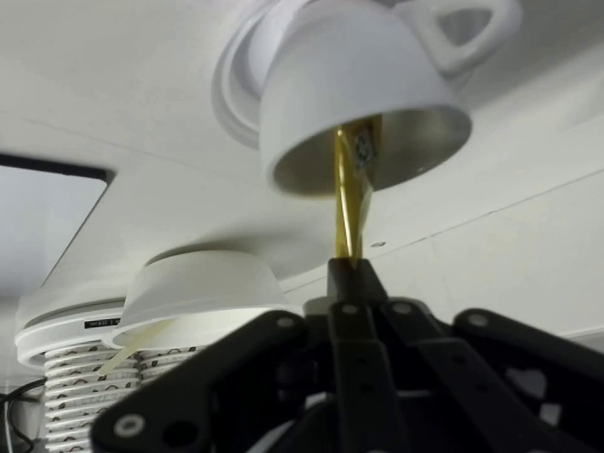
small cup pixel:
x=345, y=78
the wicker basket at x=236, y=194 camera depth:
wicker basket not visible
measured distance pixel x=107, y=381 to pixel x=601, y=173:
43cm
